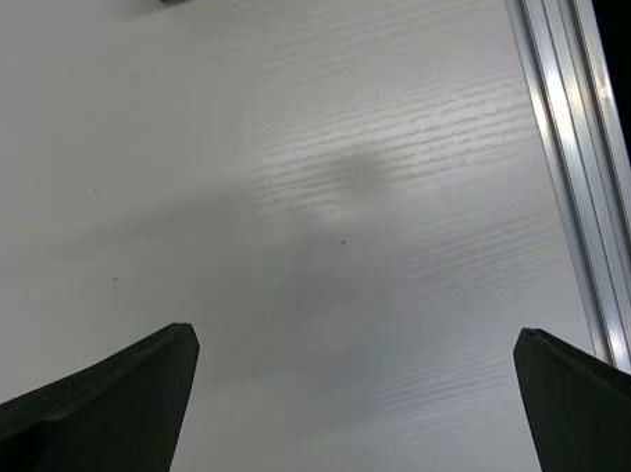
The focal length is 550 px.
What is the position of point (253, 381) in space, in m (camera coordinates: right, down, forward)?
(-0.034, 0.080, 0.302)

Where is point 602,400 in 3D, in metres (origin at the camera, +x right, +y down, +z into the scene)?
(0.051, 0.029, 0.091)

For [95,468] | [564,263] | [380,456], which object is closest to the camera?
[95,468]

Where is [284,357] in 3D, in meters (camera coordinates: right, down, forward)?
(-0.017, 0.067, 0.299)

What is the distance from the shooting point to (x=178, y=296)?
0.984ft

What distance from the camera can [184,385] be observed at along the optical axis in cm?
14.2

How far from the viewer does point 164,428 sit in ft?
0.419

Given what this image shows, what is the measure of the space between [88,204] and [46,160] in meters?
0.031

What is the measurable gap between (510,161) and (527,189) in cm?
1.7

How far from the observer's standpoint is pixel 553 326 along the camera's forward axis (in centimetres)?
28.5

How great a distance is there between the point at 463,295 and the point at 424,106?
0.331 feet

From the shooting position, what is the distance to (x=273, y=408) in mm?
303

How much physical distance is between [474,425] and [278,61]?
8.74 inches

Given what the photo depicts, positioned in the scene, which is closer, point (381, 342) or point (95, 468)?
point (95, 468)

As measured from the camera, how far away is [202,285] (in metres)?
0.298

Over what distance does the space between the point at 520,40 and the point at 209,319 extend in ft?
0.717

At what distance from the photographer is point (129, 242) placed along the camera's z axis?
299 mm

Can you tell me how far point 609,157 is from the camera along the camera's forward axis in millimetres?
281

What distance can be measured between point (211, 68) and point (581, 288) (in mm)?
227

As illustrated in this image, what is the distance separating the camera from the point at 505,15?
0.271 meters

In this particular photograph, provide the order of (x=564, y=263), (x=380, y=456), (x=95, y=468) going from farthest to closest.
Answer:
(x=380, y=456) → (x=564, y=263) → (x=95, y=468)

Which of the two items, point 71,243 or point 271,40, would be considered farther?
point 71,243
